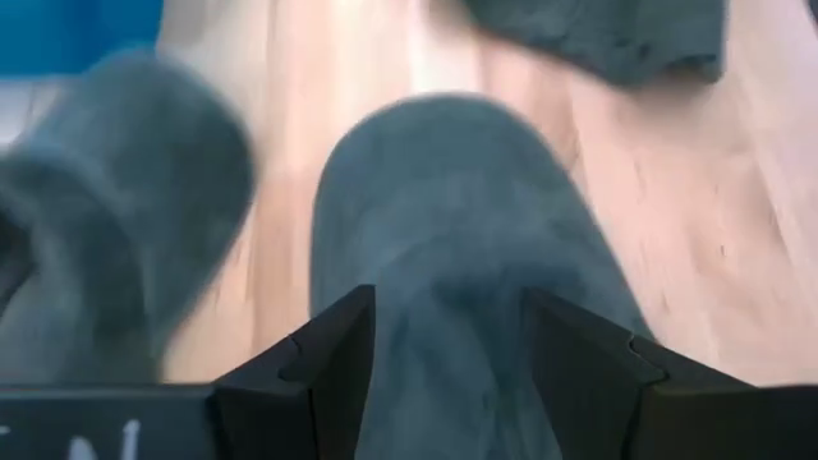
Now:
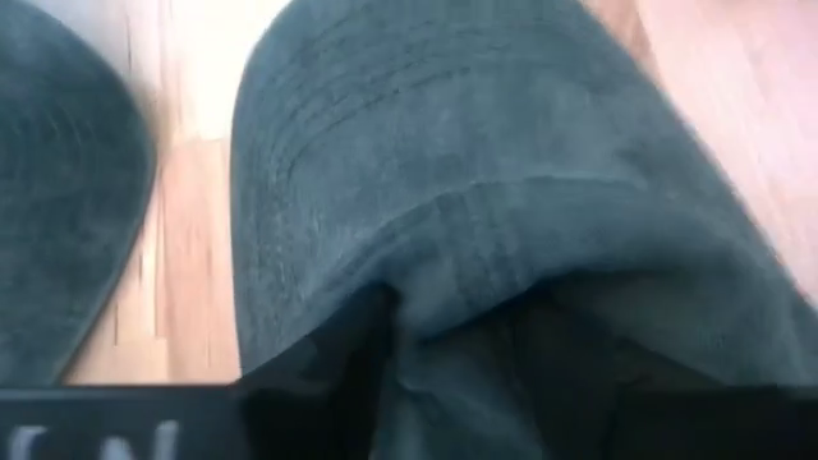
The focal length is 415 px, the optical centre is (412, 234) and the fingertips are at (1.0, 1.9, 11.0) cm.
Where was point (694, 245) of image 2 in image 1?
[573, 275]
